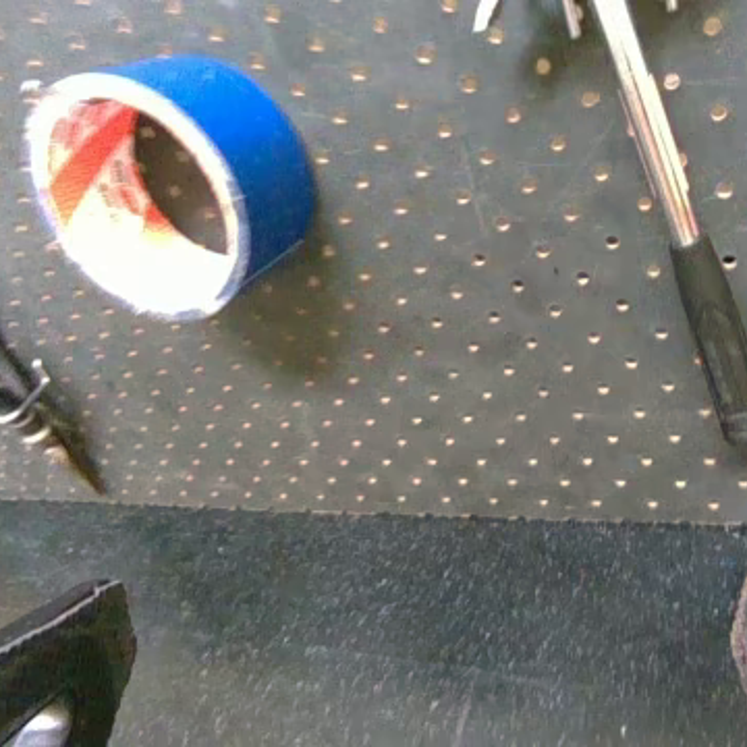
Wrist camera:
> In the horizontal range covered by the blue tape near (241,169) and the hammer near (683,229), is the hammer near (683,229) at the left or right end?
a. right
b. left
a
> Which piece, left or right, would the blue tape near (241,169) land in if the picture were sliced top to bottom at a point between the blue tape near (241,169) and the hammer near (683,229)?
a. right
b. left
b
